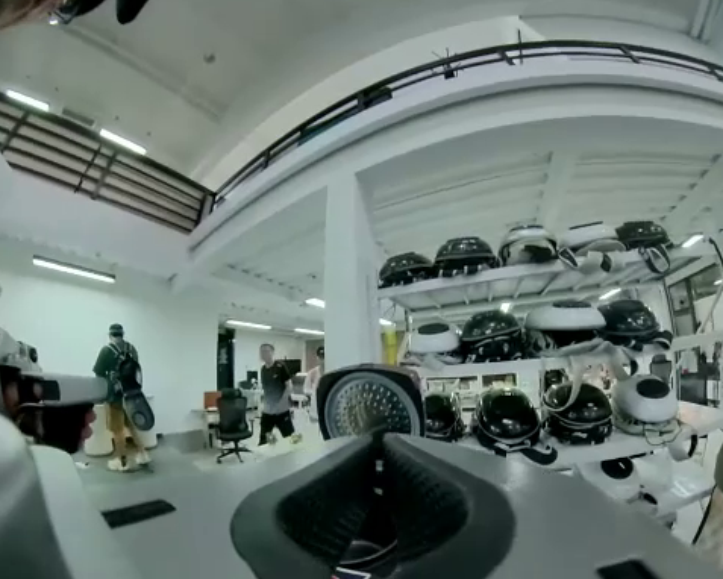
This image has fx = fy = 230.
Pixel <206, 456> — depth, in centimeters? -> 270.6 cm
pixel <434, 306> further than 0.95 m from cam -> yes
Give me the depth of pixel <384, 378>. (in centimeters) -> 45.6 cm
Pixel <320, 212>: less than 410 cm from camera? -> yes
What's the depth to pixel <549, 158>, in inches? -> 55.2 in
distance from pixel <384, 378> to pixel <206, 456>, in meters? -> 4.166 m
